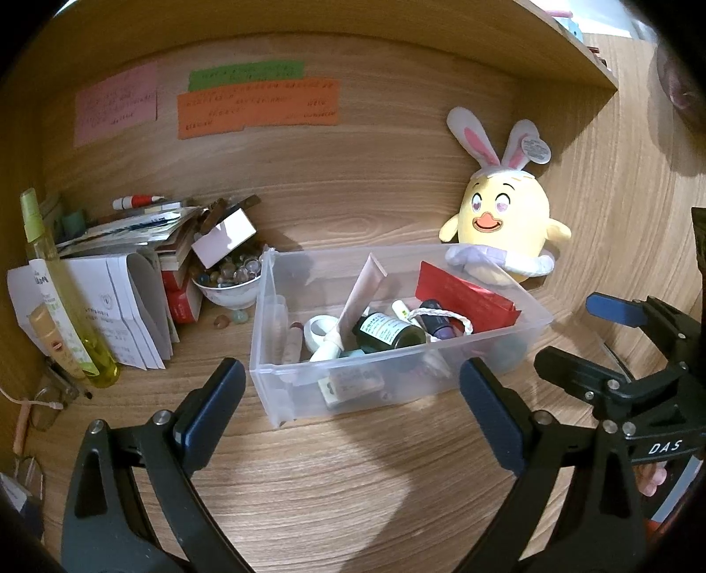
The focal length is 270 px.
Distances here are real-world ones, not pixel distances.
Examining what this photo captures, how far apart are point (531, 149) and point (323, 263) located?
14.22 inches

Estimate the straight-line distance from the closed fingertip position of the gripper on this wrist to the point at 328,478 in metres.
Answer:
0.111

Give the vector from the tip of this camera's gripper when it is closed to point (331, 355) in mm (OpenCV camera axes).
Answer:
(-17, 24, 89)

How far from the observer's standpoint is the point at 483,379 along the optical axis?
8.9 centimetres

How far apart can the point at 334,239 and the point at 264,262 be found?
15.8 centimetres

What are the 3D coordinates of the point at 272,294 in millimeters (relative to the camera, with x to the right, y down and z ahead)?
(-83, 10, 274)

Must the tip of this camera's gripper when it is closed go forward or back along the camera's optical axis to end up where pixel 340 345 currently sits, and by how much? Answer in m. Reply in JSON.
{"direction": "forward", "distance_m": 0.095}

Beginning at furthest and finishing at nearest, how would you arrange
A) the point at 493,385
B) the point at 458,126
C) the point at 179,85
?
the point at 458,126
the point at 179,85
the point at 493,385

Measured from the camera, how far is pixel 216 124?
0.863ft

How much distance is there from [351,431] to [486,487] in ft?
0.394

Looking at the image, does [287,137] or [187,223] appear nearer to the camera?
[187,223]

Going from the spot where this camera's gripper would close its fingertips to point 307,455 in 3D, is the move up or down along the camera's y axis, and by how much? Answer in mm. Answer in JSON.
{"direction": "down", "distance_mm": 96}

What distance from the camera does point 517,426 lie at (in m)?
0.062

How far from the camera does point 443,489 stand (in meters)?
0.149

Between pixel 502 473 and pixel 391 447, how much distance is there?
0.320ft

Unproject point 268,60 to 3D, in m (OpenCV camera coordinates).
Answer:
(-0.104, -0.277, 0.236)

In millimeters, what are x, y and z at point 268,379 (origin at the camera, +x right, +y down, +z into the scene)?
(-53, 60, 157)

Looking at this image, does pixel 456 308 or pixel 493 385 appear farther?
pixel 456 308

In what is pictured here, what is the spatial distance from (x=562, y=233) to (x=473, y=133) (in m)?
0.196

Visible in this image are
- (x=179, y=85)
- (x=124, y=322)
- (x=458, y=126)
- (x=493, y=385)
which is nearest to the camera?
(x=493, y=385)

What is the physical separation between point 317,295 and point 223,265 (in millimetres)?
115

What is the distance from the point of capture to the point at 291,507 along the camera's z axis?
13.7cm

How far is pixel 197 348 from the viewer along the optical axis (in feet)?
0.853

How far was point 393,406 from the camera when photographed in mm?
217

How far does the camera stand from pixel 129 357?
210 millimetres

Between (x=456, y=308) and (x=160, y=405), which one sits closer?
(x=160, y=405)

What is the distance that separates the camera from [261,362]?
16.2cm
